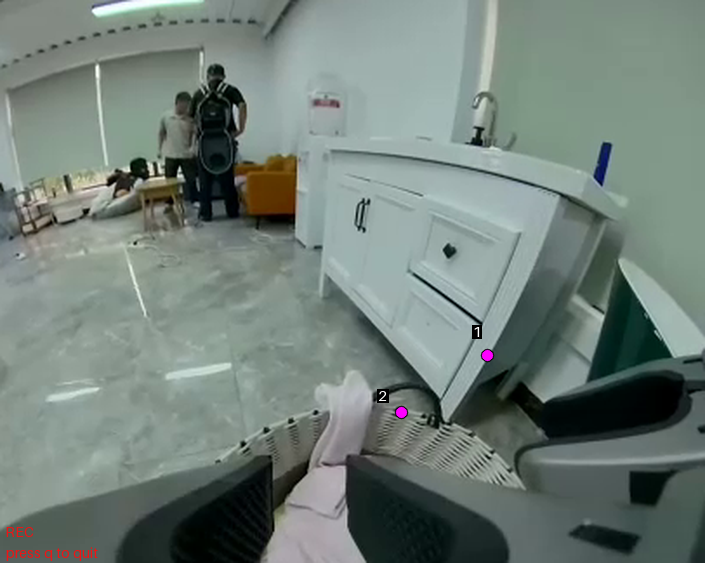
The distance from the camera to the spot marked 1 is fifty-eight centimetres.
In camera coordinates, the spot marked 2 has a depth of thirty-six centimetres.
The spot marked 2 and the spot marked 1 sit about thirty-three centimetres from each other.
